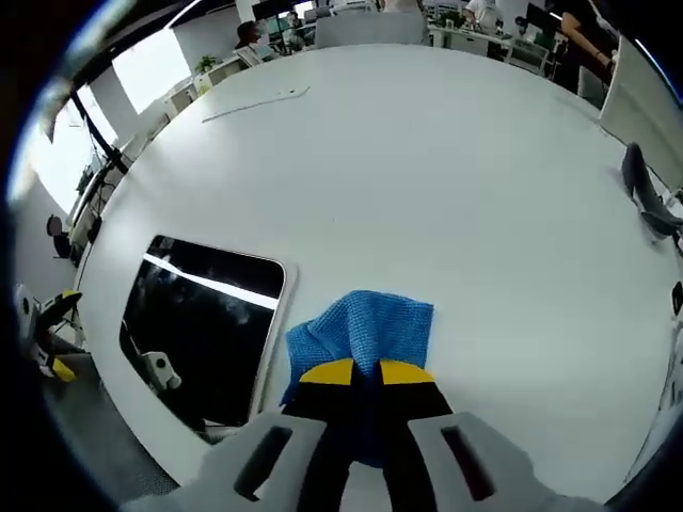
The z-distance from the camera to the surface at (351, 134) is 230 millimeters.
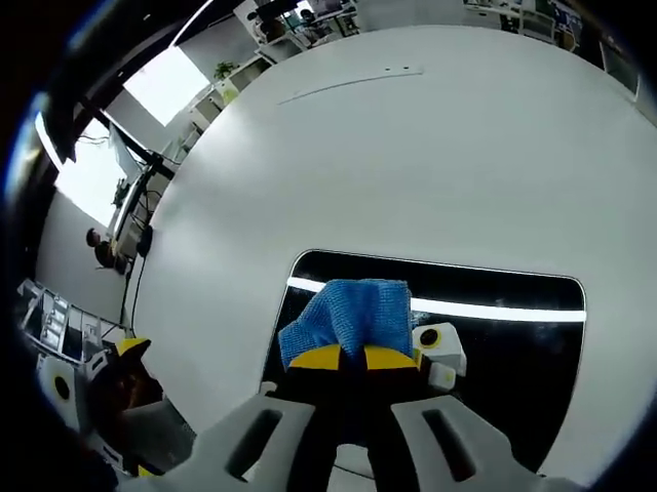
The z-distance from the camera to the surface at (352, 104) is 264 millimeters.
